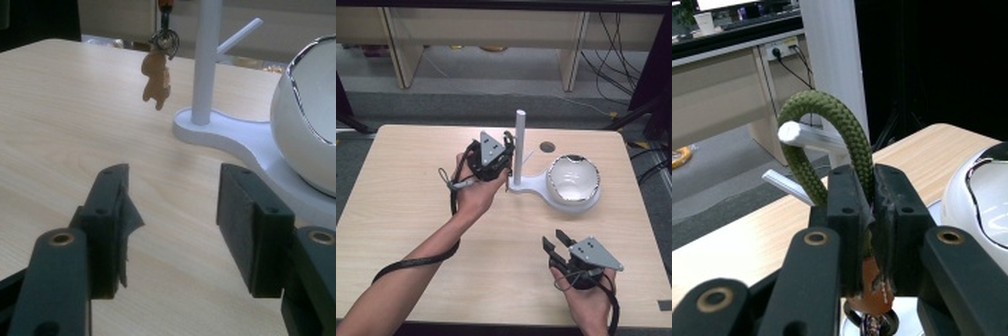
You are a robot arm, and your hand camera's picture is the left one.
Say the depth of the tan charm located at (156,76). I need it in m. Maybe 0.283 metres.
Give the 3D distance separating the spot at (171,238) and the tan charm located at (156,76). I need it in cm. Roughly 15.1 centimetres in a straight line.
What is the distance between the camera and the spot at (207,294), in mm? Roughly 185 millimetres.
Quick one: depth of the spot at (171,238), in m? That's 0.219 metres.
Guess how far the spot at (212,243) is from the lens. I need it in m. About 0.217 metres from the camera.
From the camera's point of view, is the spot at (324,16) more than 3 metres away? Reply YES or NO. NO.
